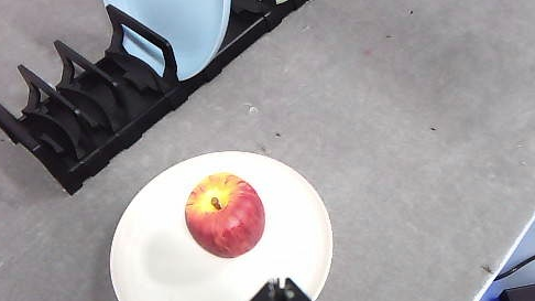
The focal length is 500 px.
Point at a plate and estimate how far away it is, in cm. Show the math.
Pixel: (177, 291)
Edges: (115, 289), (320, 198)
Size in the image = √((320 − 115)² + (289 − 198)²) = 224 px
Actual size ≈ 20.5 cm
Depth = focal length × actual size ÷ size in the image = 500 × 20.5 ÷ 224 = 45.8 cm
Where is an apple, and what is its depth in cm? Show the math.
Pixel: (224, 212)
Edges: (195, 186), (255, 245)
Size in the image = √((255 − 195)² + (245 − 186)²) = 84 px
Actual size ≈ 7.8 cm
Depth = focal length × actual size ÷ size in the image = 500 × 7.8 ÷ 84 = 46.4 cm
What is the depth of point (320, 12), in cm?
64.8
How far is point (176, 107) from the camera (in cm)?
57.8
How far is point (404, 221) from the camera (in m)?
0.482
